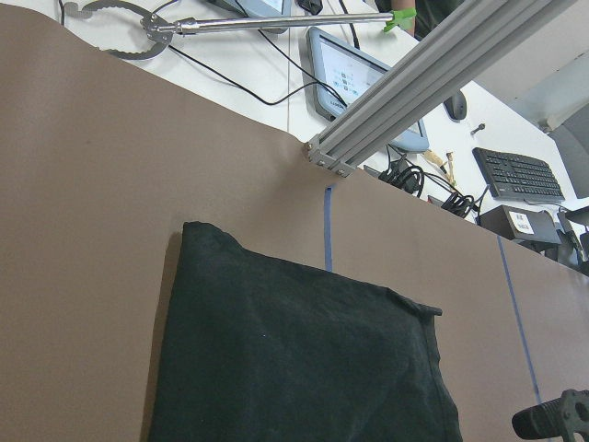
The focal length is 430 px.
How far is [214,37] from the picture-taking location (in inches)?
28.40

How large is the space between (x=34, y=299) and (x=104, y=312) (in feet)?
0.164

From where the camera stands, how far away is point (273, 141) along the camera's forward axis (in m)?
0.533

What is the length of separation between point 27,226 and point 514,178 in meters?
1.142

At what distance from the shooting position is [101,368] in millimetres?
321

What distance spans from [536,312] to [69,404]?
72.7 centimetres

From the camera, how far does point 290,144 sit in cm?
54.8

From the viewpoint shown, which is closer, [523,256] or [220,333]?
[220,333]

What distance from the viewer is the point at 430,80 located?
433 mm

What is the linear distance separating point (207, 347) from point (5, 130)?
0.807 ft

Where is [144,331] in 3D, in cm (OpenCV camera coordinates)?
(-12.4, 8.9, 35.3)

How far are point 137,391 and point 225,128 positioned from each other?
0.970 feet

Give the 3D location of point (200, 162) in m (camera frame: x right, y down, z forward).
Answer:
(-0.101, -0.065, 0.456)

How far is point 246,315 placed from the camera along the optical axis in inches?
15.38

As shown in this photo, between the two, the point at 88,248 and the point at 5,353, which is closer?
the point at 5,353

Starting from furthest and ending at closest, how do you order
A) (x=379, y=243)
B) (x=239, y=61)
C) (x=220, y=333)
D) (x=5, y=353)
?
(x=239, y=61) → (x=379, y=243) → (x=220, y=333) → (x=5, y=353)

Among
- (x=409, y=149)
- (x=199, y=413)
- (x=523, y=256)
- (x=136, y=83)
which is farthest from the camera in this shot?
(x=409, y=149)

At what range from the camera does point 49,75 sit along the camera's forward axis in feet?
1.298

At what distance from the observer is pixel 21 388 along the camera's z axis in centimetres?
28.7

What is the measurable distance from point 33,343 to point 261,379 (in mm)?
181

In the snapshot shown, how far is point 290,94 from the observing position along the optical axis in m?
0.773

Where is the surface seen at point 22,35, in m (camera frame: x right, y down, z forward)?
(-0.254, -0.175, 0.396)
